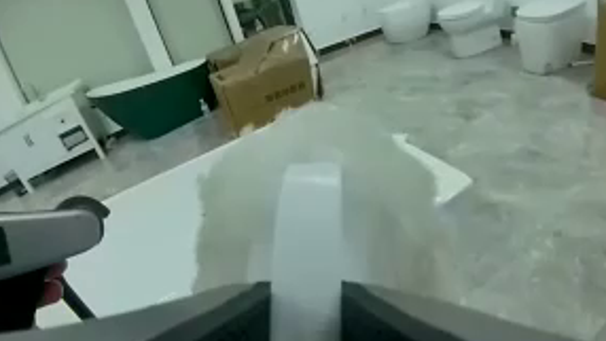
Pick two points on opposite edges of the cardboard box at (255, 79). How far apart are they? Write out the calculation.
Actual size ≈ 77.3 cm
Opposite edges: (216, 94), (308, 61)
Size in the image = √((308 - 216)² + (94 - 61)²) = 98 px
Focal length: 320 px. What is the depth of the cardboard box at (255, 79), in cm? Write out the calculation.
Distance = focal length · actual size / size in the image = 320 · 77.3 / 98 = 252.4 cm
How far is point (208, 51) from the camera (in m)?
3.76
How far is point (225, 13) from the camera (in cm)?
363.7
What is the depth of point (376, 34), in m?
4.26
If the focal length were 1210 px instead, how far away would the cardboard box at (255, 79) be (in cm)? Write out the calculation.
Distance = focal length · actual size / size in the image = 1210 · 77.3 / 98 = 954.4 cm
